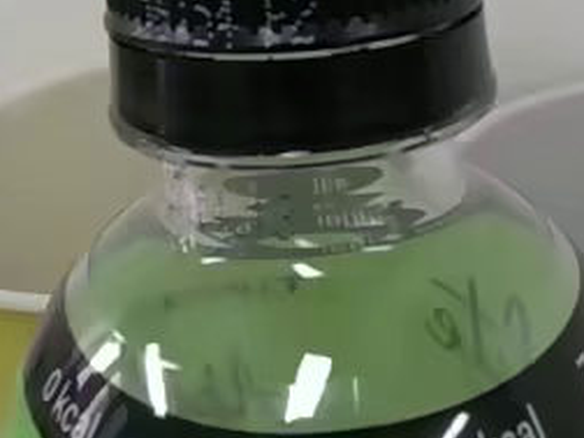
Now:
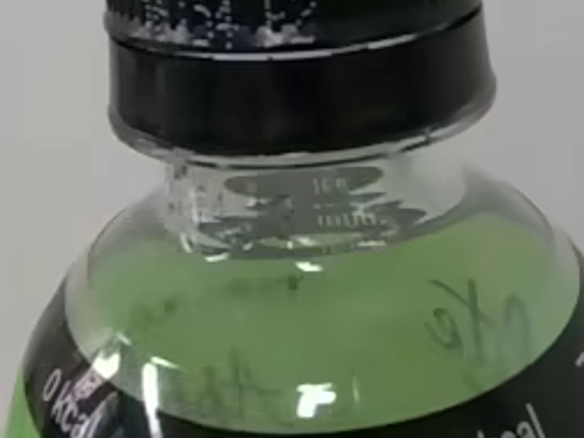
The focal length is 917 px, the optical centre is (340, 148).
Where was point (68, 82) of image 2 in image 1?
out of view
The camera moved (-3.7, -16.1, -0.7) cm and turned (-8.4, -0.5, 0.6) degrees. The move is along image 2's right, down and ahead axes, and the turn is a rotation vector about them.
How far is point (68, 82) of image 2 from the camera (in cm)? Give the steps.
In image 1: out of view, so can't triangulate
Estimated depth ≈ 41.4 cm
